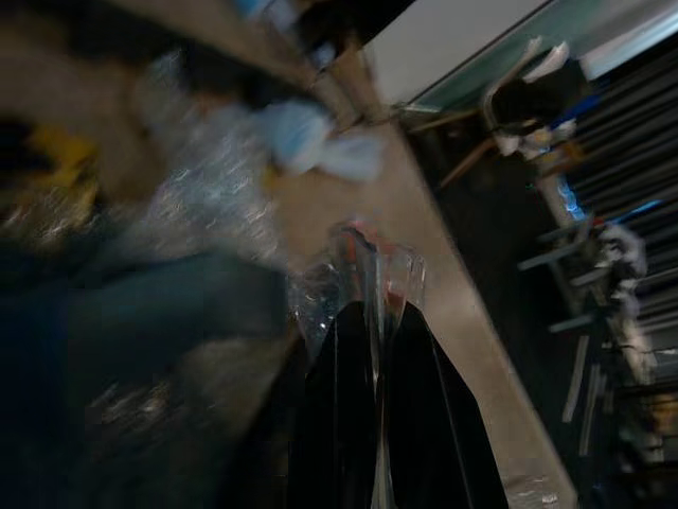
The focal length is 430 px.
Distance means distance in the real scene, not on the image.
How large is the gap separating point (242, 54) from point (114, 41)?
4.82 inches

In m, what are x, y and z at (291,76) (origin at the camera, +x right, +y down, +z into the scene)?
(-0.040, -0.149, 0.373)

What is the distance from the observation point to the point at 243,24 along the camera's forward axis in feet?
1.15

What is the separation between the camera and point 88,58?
22.6 centimetres

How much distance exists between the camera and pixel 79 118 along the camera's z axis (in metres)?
0.21

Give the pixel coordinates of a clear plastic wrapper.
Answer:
(366, 270)

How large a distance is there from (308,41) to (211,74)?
6.27 inches

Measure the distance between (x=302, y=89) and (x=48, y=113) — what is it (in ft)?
0.61

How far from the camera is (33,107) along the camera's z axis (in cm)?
19.7

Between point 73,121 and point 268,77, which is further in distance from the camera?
point 268,77

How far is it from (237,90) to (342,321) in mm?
251

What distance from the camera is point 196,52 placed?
0.836 ft

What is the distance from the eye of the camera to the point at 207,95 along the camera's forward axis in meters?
0.28

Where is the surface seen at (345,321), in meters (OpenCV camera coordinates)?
(0.002, 0.015, 0.090)

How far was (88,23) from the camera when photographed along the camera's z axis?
21.5 centimetres

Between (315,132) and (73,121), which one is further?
(315,132)

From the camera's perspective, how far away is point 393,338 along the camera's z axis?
0.09 metres
